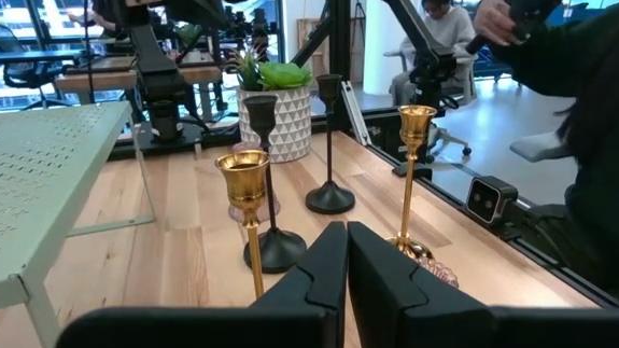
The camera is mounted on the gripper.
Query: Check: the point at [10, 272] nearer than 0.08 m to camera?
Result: no
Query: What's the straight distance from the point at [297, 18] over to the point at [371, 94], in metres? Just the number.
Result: 1.365
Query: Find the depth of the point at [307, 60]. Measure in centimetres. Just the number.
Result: 72.9
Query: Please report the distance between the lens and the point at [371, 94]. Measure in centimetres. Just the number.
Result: 466.1
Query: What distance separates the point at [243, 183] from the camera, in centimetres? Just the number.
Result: 20.3
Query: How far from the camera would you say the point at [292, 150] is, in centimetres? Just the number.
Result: 62.7
